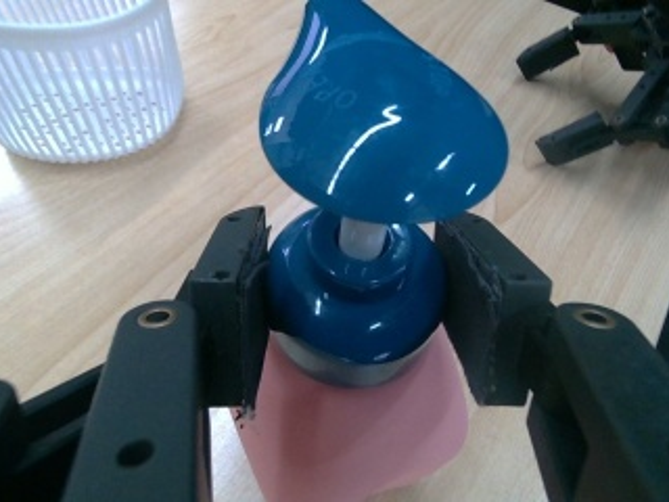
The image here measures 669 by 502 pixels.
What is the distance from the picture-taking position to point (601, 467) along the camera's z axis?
0.183ft

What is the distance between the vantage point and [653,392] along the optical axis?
59 mm

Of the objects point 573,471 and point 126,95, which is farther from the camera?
point 126,95

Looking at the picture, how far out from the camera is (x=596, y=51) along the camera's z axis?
0.40 m

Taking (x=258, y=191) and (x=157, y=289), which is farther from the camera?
(x=258, y=191)

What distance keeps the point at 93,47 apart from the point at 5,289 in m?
0.13

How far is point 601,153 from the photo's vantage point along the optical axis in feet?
1.05

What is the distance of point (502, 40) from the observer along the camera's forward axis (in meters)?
0.40

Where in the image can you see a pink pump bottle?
(354, 444)

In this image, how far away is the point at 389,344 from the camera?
91mm

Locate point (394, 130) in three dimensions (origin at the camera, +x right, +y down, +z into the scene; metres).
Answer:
(0.009, -0.018, 0.066)

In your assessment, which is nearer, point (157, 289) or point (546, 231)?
point (157, 289)

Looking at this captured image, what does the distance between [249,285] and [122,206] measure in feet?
0.70

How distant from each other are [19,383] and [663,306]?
329 millimetres

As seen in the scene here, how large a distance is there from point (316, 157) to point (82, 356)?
19.6 centimetres

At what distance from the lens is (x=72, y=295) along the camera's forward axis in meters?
0.23

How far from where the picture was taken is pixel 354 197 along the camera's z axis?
6.7 centimetres

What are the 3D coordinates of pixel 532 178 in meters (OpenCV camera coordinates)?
(0.130, -0.048, 0.302)
